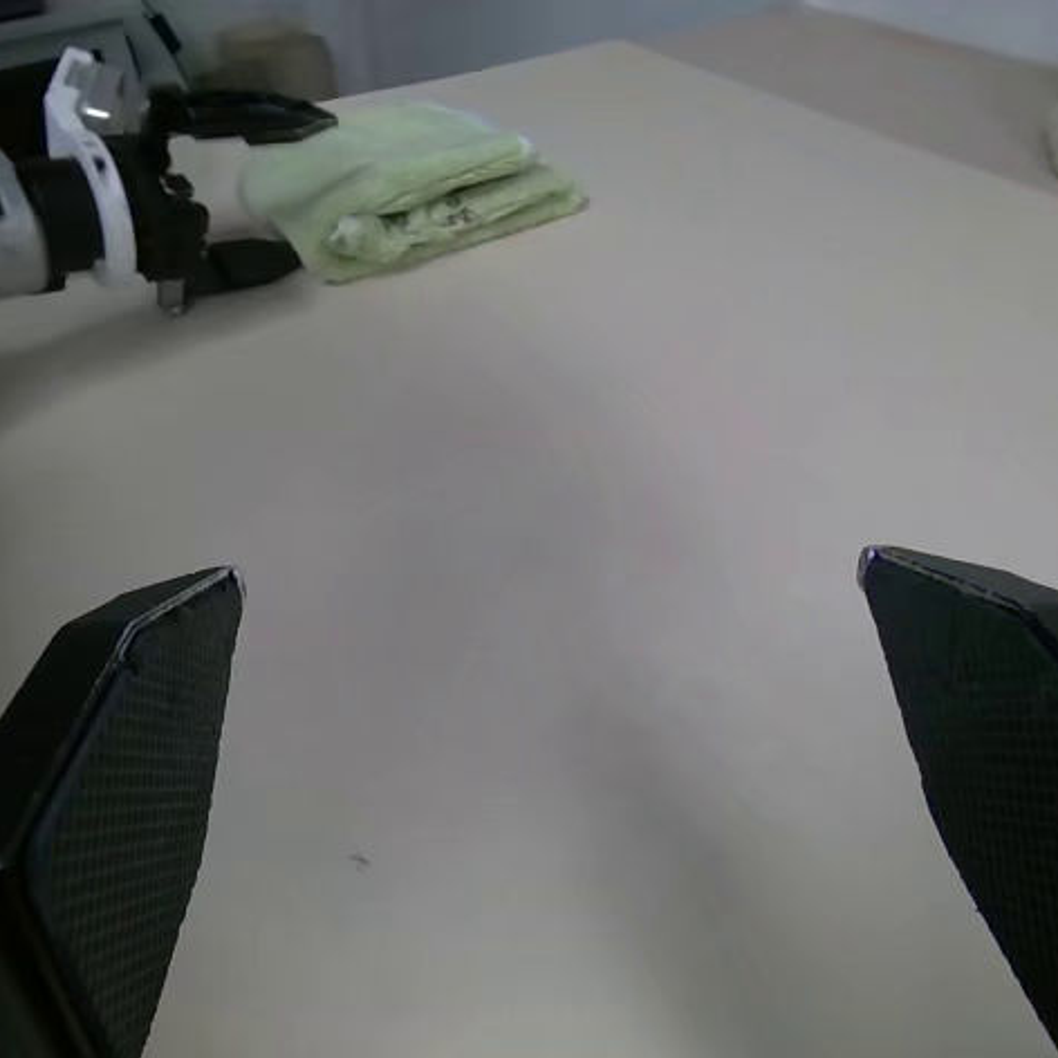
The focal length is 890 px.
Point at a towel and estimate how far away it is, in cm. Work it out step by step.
Position in the image: (409, 184)
Edge pixels: (272, 223), (530, 141)
Span in pixels = √((530 - 272)² + (223 - 141)²) = 271 px
Real span ≈ 14.4 cm
Distance from the camera = focal length · real span / span in pixels = 890 · 14.4 / 271 = 47.3 cm
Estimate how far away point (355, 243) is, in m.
0.44
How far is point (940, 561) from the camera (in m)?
0.09
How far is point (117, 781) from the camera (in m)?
0.07
